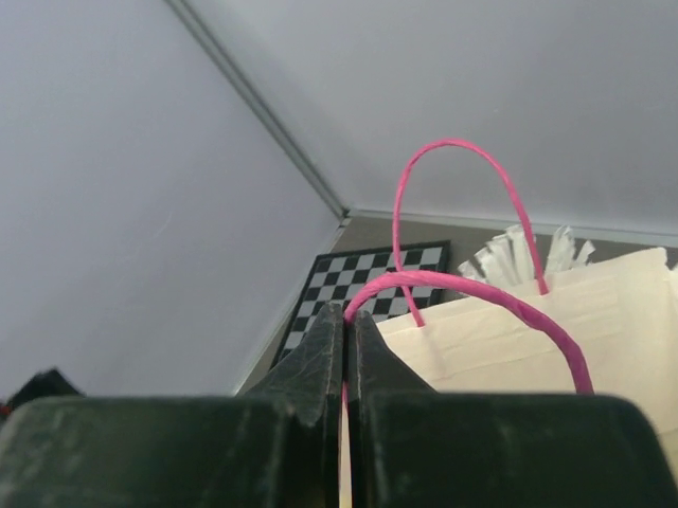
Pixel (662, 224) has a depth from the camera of 645 millimeters.
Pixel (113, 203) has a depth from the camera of 788 millimeters.
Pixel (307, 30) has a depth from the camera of 723 millimeters.
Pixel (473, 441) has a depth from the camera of 31 millimeters.
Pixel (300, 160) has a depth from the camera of 1027 millimeters.
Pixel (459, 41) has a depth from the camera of 594 millimeters.
